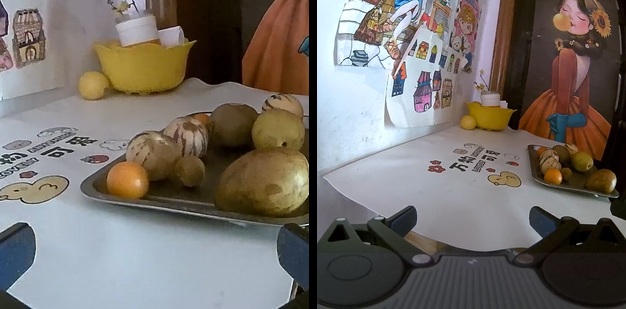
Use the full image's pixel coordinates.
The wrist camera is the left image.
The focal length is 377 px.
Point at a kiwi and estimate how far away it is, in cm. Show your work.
Position in the image: (232, 124)
Endpoints: (234, 103), (234, 147)
Size in the image = 147 - 103 = 44 px
True size ≈ 5.1 cm
Distance from the camera = focal length × true size / size in the image = 377 × 5.1 / 44 = 43.7 cm
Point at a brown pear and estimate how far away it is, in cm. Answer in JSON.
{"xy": [265, 180], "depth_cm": 24.4}
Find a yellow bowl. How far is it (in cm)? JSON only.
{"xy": [142, 69], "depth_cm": 70.1}
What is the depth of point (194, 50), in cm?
93.3
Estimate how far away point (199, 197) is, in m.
0.317
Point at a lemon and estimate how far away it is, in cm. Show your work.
Position in the image: (94, 84)
Endpoints: (77, 86), (110, 86)
Size in the image = 110 - 77 = 33 px
True size ≈ 6.4 cm
Distance from the camera = focal length × true size / size in the image = 377 × 6.4 / 33 = 73.1 cm
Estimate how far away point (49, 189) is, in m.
0.339
